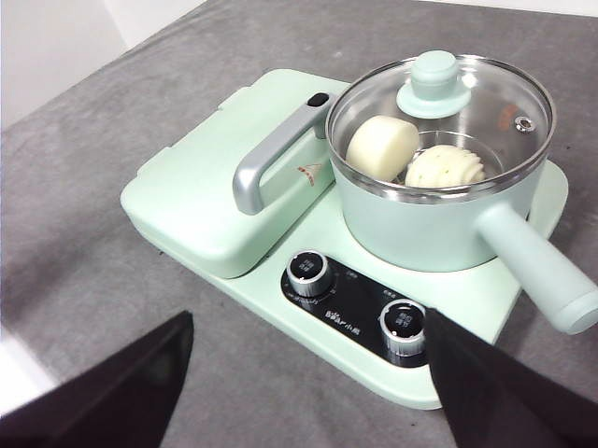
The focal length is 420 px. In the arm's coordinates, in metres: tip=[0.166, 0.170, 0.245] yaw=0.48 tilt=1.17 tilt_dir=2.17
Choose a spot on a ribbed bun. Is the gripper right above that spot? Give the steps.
Ribbed bun: pixel (446, 168)
Where the gripper would land: below the image
Error right in the image ~ 0.078 m
Error up in the image ~ 0.182 m
Image right, in the arm's axes = (cos(yaw), sin(yaw)) = (cos(0.48), sin(0.48)) = (0.887, 0.462)
Image up, in the arm's axes = (-sin(yaw), cos(yaw)) = (-0.462, 0.887)
Move = error right * image right + error up * image up = 0.078 * (0.887, 0.462) + 0.182 * (-0.462, 0.887) = (-0.015, 0.197) m
New position = tip + move = (0.166, 0.170) + (-0.015, 0.197) = (0.151, 0.367) m
Length of the move = sqrt((-0.015)**2 + 0.197**2) = 0.198 m
Lined up (within 0.02 m)? 0.198 >= 0.02, so no
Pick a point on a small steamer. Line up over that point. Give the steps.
Small steamer: pixel (439, 219)
Where the gripper would land: below the image
Error right in the image ~ 0.063 m
Error up in the image ~ 0.133 m
Image right, in the arm's axes = (cos(yaw), sin(yaw)) = (cos(0.48), sin(0.48)) = (0.887, 0.462)
Image up, in the arm's axes = (-sin(yaw), cos(yaw)) = (-0.462, 0.887)
Move = error right * image right + error up * image up = 0.063 * (0.887, 0.462) + 0.133 * (-0.462, 0.887) = (-0.006, 0.147) m
New position = tip + move = (0.166, 0.170) + (-0.006, 0.147) = (0.160, 0.317) m
Length of the move = sqrt((-0.006)**2 + 0.147**2) = 0.147 m
Lined up to begin with (within 0.02 m)? 0.147 >= 0.02, so no
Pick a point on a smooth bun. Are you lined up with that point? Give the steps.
Smooth bun: pixel (382, 146)
Where the gripper would land: below the image
Error right in the image ~ 0.036 m
Error up in the image ~ 0.211 m
Image right, in the arm's axes = (cos(yaw), sin(yaw)) = (cos(0.48), sin(0.48)) = (0.887, 0.462)
Image up, in the arm's axes = (-sin(yaw), cos(yaw)) = (-0.462, 0.887)
Move = error right * image right + error up * image up = 0.036 * (0.887, 0.462) + 0.211 * (-0.462, 0.887) = (-0.066, 0.204) m
New position = tip + move = (0.166, 0.170) + (-0.066, 0.204) = (0.100, 0.374) m
Length of the move = sqrt((-0.066)**2 + 0.204**2) = 0.214 m
Lined up (within 0.02 m)? 0.214 >= 0.02, so no
